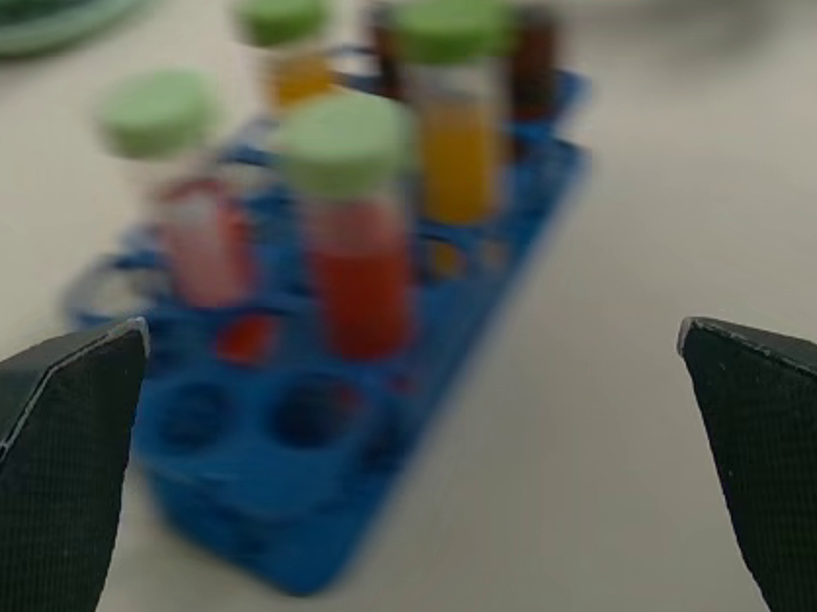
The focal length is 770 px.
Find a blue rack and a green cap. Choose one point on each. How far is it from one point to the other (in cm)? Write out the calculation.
Blue rack: at (257, 460), depth ≈ 21.0 cm
Green cap: at (161, 114), depth ≈ 22.3 cm
Difference in the image plane ≈ 10.2 cm
Depth difference = 22.3 − 21.0 = 1.3 cm
Distance = √(difference in the image plane² + depth difference²) = √(10.2² + 1.3²) = 10.3 cm
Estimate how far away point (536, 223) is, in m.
0.328
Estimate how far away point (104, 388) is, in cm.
8.6
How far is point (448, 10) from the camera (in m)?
0.236
